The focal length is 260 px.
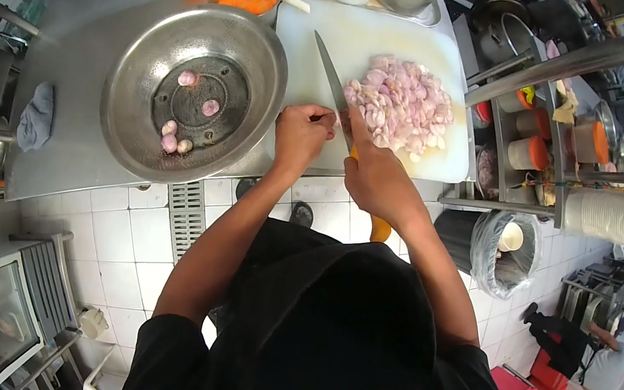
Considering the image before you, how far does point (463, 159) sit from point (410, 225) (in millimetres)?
296

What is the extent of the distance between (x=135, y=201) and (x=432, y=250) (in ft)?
4.567

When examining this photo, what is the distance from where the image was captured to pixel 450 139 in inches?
17.68

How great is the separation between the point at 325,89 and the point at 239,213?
0.256m

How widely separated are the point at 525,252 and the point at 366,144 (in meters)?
1.295

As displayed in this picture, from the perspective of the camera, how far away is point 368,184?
285mm

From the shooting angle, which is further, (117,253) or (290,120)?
(117,253)

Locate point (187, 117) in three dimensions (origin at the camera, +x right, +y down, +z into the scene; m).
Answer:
(-0.211, -0.139, 0.400)

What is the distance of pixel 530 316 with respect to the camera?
4.943 feet

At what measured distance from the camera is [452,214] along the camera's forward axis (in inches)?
53.98

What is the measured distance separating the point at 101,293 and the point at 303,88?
1588mm

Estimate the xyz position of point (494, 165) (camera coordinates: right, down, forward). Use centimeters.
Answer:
(91.0, -17.0, 105.8)

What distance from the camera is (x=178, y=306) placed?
0.257 m

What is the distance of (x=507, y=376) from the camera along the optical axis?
53.99 inches

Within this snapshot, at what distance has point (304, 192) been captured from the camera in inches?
50.41

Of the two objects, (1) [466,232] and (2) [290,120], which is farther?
(1) [466,232]

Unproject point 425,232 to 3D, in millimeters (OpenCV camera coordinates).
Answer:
(127, 39, 267)

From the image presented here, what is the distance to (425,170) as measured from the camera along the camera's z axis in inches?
17.37

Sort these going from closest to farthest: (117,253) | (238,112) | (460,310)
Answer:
(460,310)
(238,112)
(117,253)

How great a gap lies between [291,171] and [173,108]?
254 millimetres

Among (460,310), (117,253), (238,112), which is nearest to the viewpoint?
(460,310)

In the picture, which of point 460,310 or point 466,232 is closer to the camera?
point 460,310

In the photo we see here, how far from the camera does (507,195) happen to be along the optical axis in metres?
0.878
